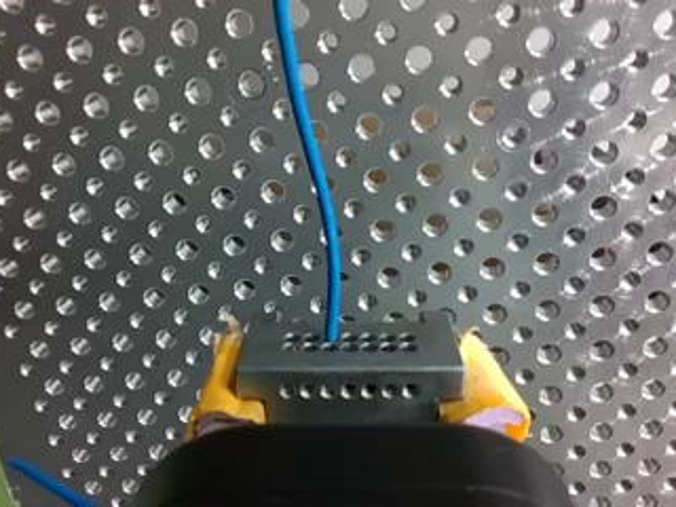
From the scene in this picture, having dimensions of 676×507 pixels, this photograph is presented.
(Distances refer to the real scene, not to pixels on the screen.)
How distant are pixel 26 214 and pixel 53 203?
1.4cm

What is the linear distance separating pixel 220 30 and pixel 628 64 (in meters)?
0.139

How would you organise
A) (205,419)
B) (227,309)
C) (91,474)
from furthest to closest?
1. (91,474)
2. (227,309)
3. (205,419)

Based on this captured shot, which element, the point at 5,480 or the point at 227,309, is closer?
the point at 227,309

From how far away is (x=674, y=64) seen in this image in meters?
0.213

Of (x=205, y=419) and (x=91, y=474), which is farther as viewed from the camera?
(x=91, y=474)

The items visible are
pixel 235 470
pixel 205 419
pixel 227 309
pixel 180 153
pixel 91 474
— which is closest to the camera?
pixel 235 470

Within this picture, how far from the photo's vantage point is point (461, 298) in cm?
25.5

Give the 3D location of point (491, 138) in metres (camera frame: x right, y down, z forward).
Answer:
(0.055, -0.041, 0.228)

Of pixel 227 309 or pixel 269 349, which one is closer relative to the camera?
pixel 269 349

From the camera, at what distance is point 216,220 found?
0.252 metres

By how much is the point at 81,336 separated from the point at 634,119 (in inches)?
9.39

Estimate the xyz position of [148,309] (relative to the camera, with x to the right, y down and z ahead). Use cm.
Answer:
(-8.1, 2.4, 27.2)

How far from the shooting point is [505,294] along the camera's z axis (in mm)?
251

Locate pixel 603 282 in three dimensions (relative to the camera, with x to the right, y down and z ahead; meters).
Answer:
(0.102, 0.011, 0.244)

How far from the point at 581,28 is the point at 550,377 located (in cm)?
13.5

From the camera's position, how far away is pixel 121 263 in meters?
0.264

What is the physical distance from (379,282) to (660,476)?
5.98 inches

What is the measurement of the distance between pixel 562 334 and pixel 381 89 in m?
0.121

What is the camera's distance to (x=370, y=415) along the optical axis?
0.115 meters

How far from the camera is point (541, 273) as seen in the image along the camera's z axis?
246mm

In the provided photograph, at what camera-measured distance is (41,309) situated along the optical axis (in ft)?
0.911

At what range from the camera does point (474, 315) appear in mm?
256
